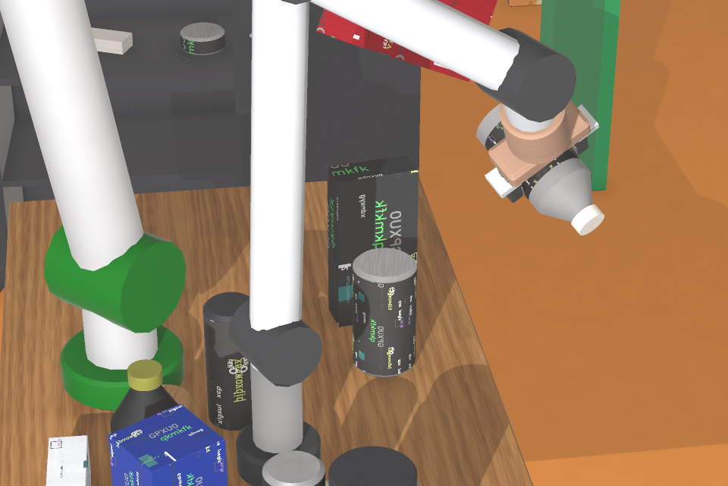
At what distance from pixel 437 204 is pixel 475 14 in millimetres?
1696

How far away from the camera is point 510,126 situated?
1594 mm

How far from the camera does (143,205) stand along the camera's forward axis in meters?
2.17

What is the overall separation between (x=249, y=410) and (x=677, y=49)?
2919 millimetres

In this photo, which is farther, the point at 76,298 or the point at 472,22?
the point at 76,298

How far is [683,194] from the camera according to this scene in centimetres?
379.1

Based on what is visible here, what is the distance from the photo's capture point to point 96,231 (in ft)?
5.58

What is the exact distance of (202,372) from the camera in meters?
1.85

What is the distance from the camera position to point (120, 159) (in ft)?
5.52

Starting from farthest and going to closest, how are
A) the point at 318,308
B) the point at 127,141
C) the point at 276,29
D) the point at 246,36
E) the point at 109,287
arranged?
the point at 127,141, the point at 246,36, the point at 318,308, the point at 109,287, the point at 276,29

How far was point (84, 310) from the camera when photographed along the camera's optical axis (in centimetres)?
177.9

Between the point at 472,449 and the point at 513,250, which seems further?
the point at 513,250

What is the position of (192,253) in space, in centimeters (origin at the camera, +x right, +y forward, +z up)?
(-19.9, 206.6, -1.2)

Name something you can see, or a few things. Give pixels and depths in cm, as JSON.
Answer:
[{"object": "can", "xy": [226, 365], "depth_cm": 172.0}]

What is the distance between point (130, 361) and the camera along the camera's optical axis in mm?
1793

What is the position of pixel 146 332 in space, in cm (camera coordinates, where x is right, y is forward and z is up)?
(-21.6, 176.5, -8.9)

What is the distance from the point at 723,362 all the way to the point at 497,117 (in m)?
1.63

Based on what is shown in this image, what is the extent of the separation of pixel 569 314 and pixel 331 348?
1.54m
